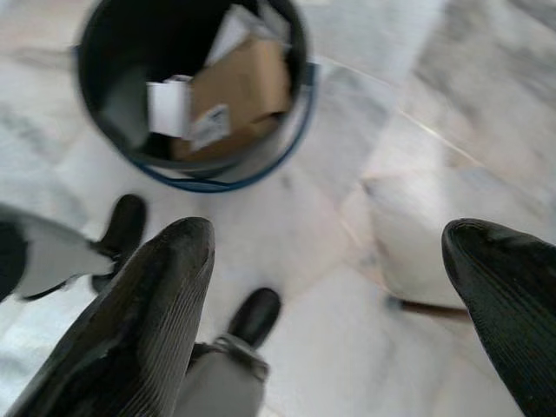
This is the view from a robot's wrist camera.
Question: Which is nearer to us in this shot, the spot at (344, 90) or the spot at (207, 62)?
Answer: Looks like the spot at (207, 62).

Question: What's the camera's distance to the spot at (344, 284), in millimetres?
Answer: Close to 658mm.

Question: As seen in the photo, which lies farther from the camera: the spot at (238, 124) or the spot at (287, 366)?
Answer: The spot at (287, 366) lies farther out.

